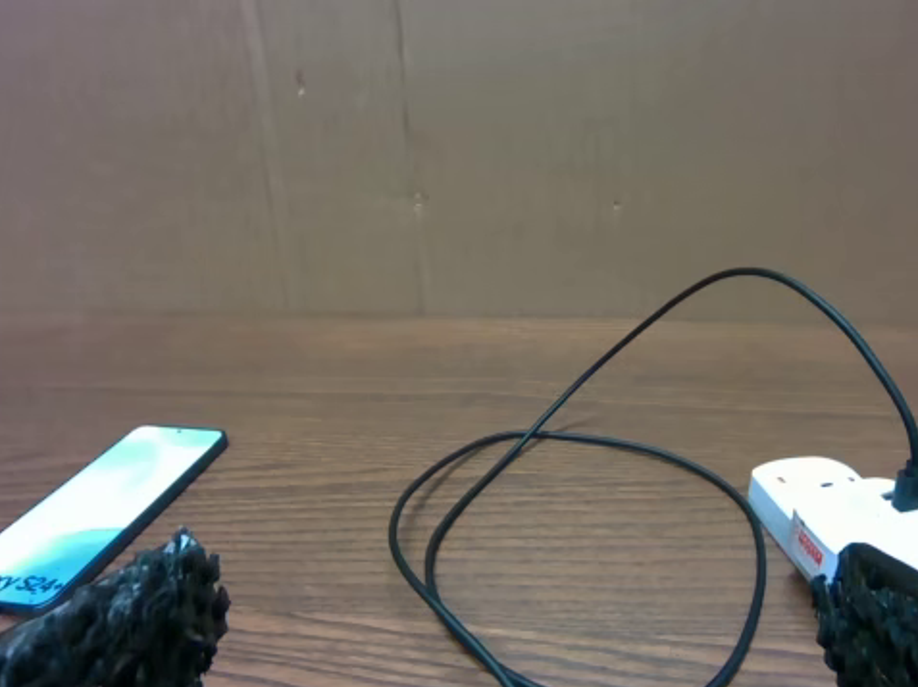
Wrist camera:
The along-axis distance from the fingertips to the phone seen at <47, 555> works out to 0.187 meters.
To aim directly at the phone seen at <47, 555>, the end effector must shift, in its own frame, down.
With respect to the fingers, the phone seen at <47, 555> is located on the left.
